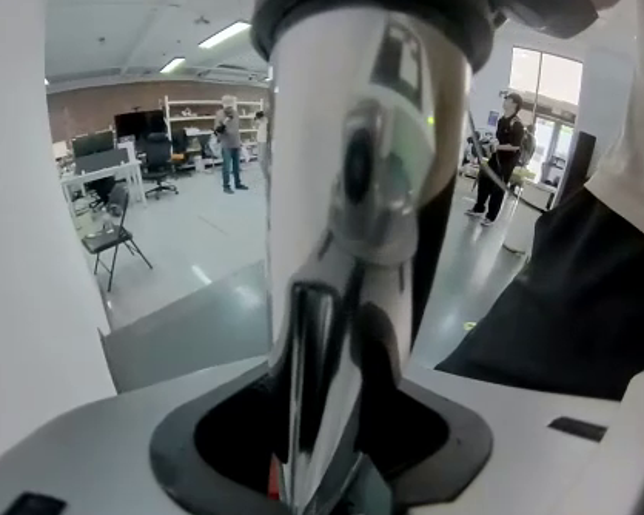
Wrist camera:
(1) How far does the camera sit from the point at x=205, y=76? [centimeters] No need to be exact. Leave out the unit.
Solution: 411
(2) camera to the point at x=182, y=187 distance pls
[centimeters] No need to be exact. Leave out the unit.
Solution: 378
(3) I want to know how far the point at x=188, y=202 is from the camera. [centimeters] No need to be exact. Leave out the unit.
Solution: 327
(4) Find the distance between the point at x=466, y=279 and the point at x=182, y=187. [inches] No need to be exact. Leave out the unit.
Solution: 181
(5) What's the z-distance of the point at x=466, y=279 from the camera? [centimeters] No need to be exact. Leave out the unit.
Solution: 211
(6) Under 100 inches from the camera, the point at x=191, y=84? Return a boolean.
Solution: False
